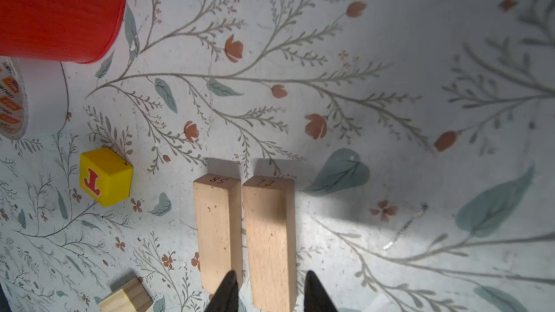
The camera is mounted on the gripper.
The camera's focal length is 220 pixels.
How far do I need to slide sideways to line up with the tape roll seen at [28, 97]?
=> Just about 17 cm to the left.
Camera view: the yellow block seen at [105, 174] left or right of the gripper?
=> Left!
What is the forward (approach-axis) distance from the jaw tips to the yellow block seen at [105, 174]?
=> Estimated 7 cm.
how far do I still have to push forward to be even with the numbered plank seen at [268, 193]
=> 3 cm or so.
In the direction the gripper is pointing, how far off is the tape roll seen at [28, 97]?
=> 10 cm or so.
